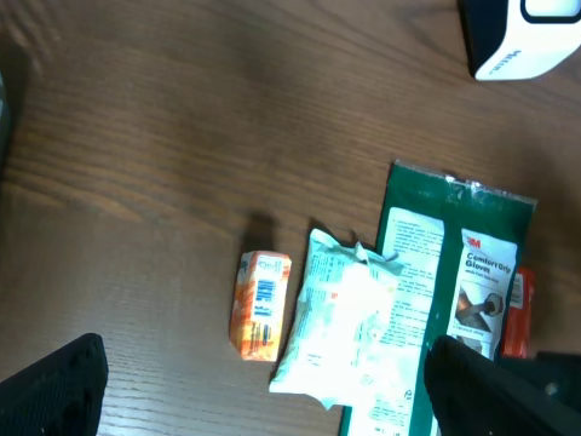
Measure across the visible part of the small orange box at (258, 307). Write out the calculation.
Physical size ≈ 7.4 cm
Endpoints: (251, 358), (266, 252)
Size in the image = √((266 − 251)² + (358 − 252)²) = 107 px
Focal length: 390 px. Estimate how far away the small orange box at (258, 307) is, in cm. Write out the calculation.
Depth = focal length × physical size ÷ size in the image = 390 × 7.4 ÷ 107 = 27.0 cm
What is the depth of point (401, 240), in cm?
34.6
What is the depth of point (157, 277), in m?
0.310
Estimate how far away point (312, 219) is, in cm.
34.3
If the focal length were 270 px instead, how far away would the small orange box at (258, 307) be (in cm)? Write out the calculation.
Depth = focal length × physical size ÷ size in the image = 270 × 7.4 ÷ 107 = 18.7 cm
